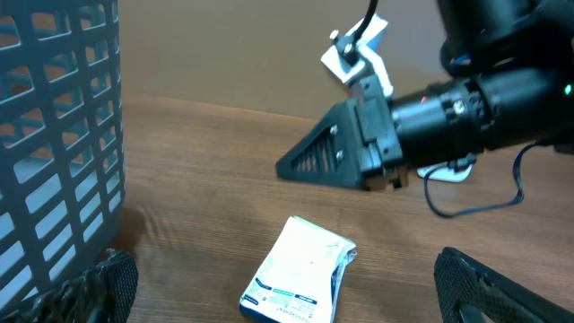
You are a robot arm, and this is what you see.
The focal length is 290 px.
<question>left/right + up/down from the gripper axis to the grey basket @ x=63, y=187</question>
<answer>left by 0.149 m; down by 0.027 m</answer>
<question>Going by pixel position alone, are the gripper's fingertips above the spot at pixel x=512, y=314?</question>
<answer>yes</answer>
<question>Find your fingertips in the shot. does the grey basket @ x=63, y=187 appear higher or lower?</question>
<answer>higher</answer>
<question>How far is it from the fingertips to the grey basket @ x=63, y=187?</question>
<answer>0.178 m</answer>
